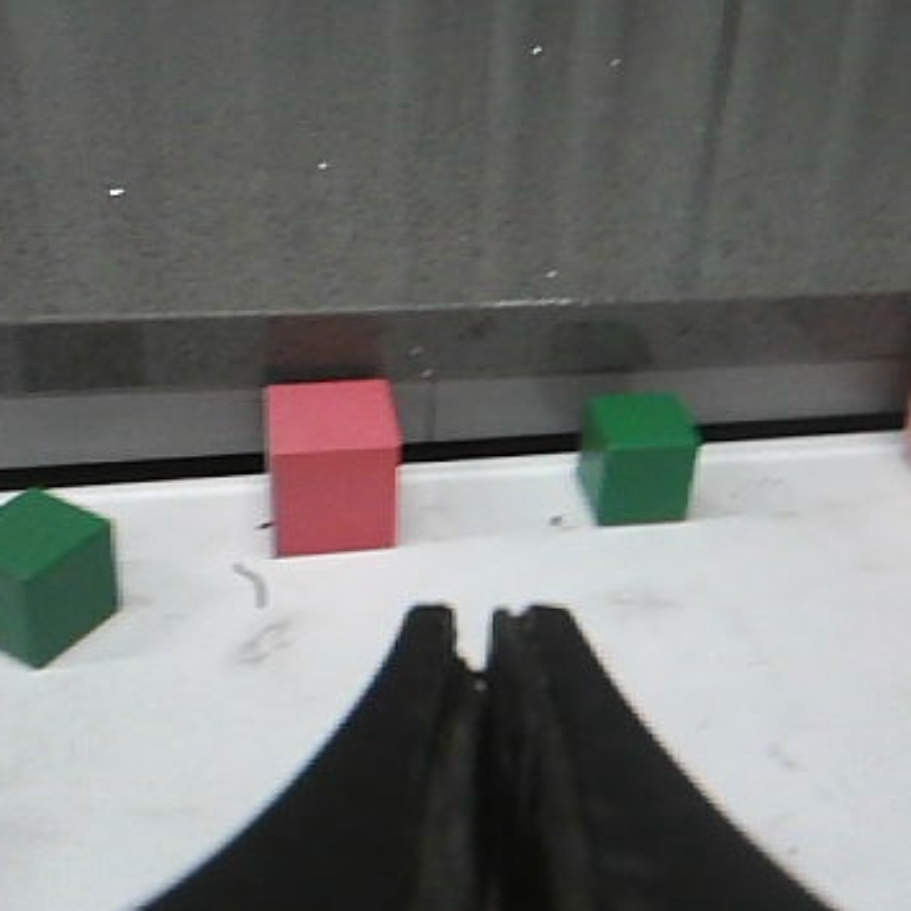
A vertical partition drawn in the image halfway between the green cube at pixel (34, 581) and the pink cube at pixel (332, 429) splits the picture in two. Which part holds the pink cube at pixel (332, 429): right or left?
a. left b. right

b

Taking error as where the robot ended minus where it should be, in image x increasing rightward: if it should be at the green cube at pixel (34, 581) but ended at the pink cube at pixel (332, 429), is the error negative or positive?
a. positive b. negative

a

